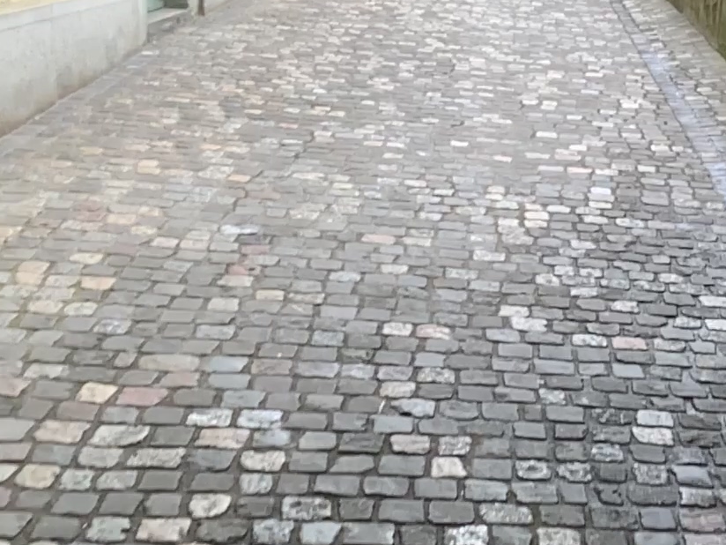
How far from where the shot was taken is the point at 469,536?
2.79 meters

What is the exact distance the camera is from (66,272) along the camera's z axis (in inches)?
164

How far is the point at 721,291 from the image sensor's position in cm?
420

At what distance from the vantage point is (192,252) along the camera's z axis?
4.37 metres

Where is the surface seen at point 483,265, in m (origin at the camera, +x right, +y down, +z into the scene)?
(0.37, -0.02, 4.37)

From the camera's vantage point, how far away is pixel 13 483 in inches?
117

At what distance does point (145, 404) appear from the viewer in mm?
3339

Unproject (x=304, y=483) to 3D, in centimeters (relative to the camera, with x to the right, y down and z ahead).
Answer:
(-12, 44, 299)

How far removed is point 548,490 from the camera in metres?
2.97

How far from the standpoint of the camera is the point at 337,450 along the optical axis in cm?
314

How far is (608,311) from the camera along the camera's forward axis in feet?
13.2
